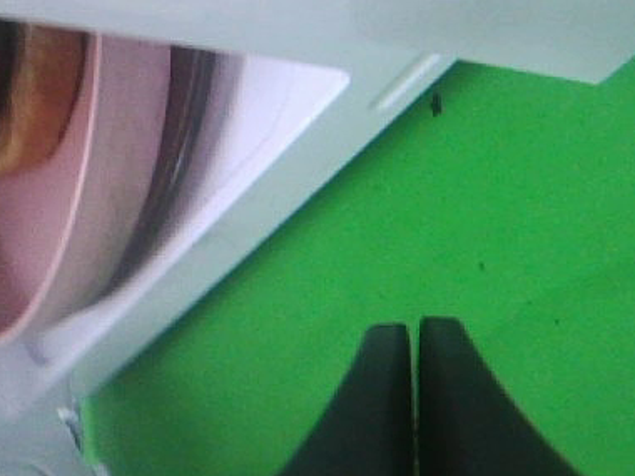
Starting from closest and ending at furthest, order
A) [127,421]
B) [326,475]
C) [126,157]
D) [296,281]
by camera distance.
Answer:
[326,475], [126,157], [296,281], [127,421]

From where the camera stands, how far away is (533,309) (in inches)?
8.89

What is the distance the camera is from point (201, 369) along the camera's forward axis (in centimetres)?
37.4

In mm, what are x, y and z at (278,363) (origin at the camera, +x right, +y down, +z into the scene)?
(-15, 47, 326)

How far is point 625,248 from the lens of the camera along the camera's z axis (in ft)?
0.662

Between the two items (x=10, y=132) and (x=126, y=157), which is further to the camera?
(x=10, y=132)

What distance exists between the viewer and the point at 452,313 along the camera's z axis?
25.3 centimetres

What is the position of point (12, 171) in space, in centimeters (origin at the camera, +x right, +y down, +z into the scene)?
(-12.6, -2.8, 36.1)

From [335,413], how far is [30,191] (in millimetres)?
307

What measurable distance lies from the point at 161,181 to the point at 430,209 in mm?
89

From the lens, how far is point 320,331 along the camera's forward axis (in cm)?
30.4

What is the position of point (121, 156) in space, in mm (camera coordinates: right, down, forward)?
(-59, -25, 258)

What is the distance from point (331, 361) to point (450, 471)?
216 millimetres

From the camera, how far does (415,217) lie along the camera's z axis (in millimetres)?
264

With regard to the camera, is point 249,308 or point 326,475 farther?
point 249,308

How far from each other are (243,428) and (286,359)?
0.043 metres

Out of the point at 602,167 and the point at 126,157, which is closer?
the point at 602,167

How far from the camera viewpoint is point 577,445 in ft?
0.711

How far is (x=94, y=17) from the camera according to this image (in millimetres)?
115

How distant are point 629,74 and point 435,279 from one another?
8.8 cm

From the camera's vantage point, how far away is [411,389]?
0.353 ft

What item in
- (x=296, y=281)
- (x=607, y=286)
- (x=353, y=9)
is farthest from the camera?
(x=296, y=281)
